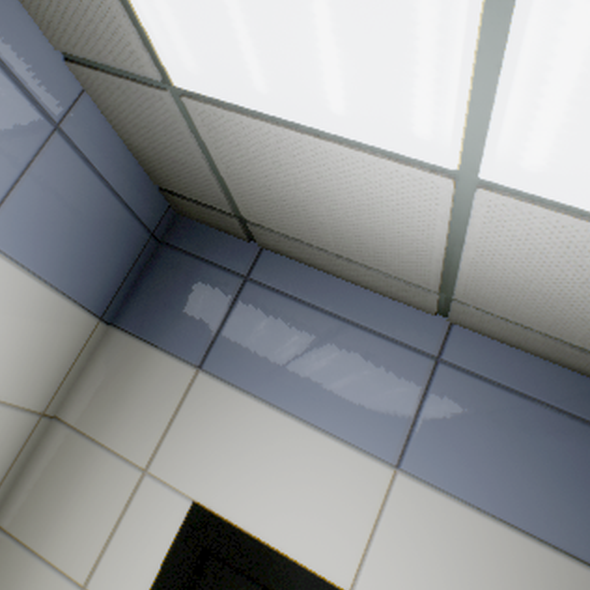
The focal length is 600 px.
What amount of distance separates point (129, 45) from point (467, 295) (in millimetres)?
1581

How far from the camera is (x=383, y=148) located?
1668mm

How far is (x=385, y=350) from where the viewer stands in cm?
284

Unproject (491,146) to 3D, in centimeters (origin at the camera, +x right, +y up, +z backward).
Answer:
(48, 37, -144)

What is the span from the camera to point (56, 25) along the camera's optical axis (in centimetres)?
184

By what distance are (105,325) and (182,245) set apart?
563 millimetres

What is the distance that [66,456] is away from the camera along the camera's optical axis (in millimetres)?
2920

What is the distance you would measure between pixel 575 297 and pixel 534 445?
0.86 meters

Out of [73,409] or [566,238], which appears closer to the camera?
[566,238]

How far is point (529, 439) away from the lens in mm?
2639

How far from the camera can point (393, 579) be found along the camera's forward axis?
8.41 feet

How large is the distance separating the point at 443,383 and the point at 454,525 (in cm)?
55

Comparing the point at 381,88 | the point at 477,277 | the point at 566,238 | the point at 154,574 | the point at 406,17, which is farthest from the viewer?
the point at 154,574

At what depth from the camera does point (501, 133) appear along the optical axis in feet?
4.52

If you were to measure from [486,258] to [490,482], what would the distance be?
1047 mm

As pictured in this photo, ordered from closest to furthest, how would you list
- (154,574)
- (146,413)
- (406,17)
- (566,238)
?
(406,17)
(566,238)
(154,574)
(146,413)

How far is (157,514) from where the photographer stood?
2776 millimetres

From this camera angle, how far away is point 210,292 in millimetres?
3073

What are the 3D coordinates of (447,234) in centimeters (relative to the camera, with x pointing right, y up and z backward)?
(51, 22, -201)

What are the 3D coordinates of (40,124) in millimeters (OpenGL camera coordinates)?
(-947, 638, -2106)

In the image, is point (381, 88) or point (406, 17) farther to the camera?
point (381, 88)

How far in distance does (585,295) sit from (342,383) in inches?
46.4
